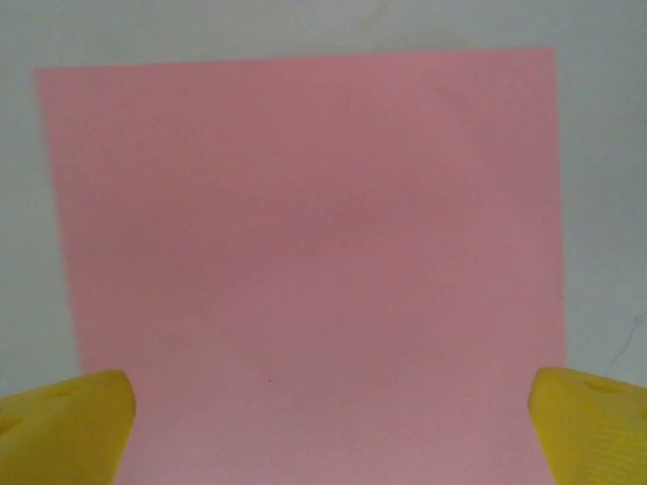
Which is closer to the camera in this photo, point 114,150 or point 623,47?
point 114,150

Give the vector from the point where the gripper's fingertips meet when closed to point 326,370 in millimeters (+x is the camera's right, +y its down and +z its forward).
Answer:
(-1, 16, 64)

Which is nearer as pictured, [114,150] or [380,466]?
[114,150]

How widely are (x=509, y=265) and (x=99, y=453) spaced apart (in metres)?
0.153

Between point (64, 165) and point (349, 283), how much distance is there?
111 mm

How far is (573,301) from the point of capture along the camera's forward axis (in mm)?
170

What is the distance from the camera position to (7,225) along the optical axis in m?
0.137

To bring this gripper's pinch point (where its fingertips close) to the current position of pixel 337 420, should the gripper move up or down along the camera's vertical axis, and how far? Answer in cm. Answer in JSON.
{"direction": "down", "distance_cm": 3.8}

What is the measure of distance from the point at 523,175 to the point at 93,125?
0.164 meters

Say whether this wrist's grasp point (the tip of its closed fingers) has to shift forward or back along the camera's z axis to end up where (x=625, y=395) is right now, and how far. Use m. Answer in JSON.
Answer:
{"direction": "back", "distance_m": 0.019}

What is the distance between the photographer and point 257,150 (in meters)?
0.146

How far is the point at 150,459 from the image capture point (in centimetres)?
15.1

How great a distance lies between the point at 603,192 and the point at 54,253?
0.715 ft

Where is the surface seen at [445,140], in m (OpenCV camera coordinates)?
(0.048, -0.040, 0.156)

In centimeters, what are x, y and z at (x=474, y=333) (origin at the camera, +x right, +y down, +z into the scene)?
(6.3, 3.8, 16.5)

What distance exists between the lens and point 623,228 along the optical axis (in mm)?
171

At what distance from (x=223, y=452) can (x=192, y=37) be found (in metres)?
0.156

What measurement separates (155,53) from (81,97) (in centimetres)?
3.0

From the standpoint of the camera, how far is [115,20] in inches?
5.34

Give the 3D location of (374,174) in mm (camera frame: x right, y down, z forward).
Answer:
(19, -26, 153)

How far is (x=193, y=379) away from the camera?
0.151 metres

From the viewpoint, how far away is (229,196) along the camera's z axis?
14.6 cm

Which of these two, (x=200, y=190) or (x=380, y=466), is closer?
(x=200, y=190)

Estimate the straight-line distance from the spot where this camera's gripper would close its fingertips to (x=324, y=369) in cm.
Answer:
6.6

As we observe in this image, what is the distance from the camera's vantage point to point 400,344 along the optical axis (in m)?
0.161
